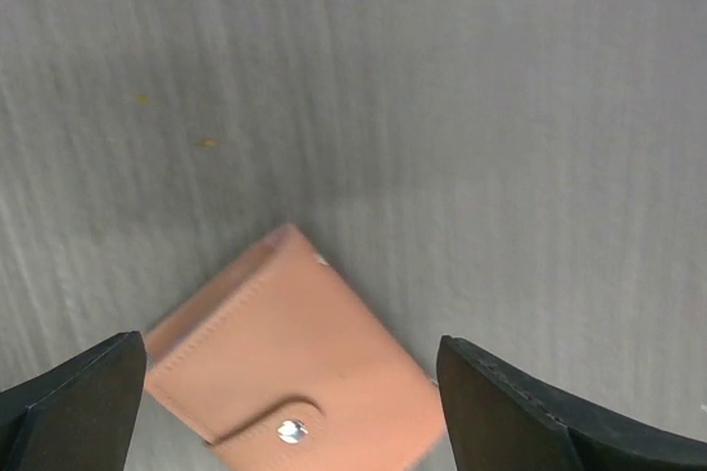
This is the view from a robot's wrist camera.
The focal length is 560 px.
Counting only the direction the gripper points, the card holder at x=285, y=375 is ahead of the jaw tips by 2 centimeters.
